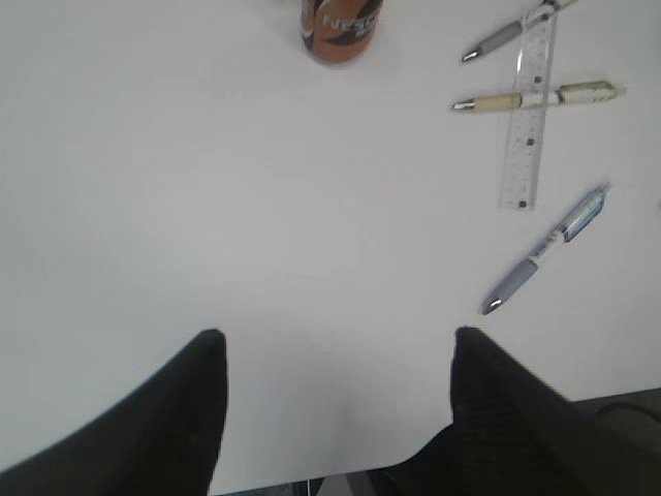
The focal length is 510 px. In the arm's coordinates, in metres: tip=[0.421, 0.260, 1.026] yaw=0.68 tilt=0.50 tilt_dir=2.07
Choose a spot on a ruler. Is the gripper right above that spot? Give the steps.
Ruler: at (517, 190)
Spot straight below the gripper: (301, 317)
Gap right in the image ~ 0.171 m
Gap up in the image ~ 0.101 m
Image right, in the arm's axes = (cos(yaw), sin(yaw)) = (cos(0.68), sin(0.68)) = (0.778, 0.629)
Image up, in the arm's axes = (-sin(yaw), cos(yaw)) = (-0.629, 0.778)
Move = gap right * image right + gap up * image up = 0.171 * (0.778, 0.629) + 0.101 * (-0.629, 0.778) = (0.070, 0.186) m
New position = tip + move = (0.421, 0.260) + (0.070, 0.186) = (0.491, 0.446) m
Distance to move = sqrt(0.070**2 + 0.186**2) = 0.199 m
Lined up (within 0.02 m)? 0.199 >= 0.02, so no
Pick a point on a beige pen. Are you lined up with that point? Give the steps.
Beige pen: at (593, 92)
Spot straight below the gripper: (301, 317)
Gap right in the image ~ 0.235 m
Gap up in the image ~ 0.182 m
Image right, in the arm's axes = (cos(yaw), sin(yaw)) = (cos(0.68), sin(0.68)) = (0.778, 0.629)
Image up, in the arm's axes = (-sin(yaw), cos(yaw)) = (-0.629, 0.778)
Move = gap right * image right + gap up * image up = 0.235 * (0.778, 0.629) + 0.182 * (-0.629, 0.778) = (0.068, 0.289) m
New position = tip + move = (0.421, 0.260) + (0.068, 0.289) = (0.489, 0.549) m
Distance to move = sqrt(0.068**2 + 0.289**2) = 0.297 m
Lined up (within 0.02 m)? 0.297 >= 0.02, so no
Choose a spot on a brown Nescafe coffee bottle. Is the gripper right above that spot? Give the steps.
Brown Nescafe coffee bottle: at (338, 26)
Spot straight below the gripper: (301, 317)
Gap right in the image ~ 0.020 m
Gap up in the image ~ 0.198 m
Image right, in the arm's axes = (cos(yaw), sin(yaw)) = (cos(0.68), sin(0.68)) = (0.778, 0.629)
Image up, in the arm's axes = (-sin(yaw), cos(yaw)) = (-0.629, 0.778)
Move = gap right * image right + gap up * image up = 0.020 * (0.778, 0.629) + 0.198 * (-0.629, 0.778) = (-0.109, 0.167) m
New position = tip + move = (0.421, 0.260) + (-0.109, 0.167) = (0.312, 0.427) m
Distance to move = sqrt((-0.109)**2 + 0.167**2) = 0.199 m
Lined up (within 0.02 m)? 0.199 >= 0.02, so no
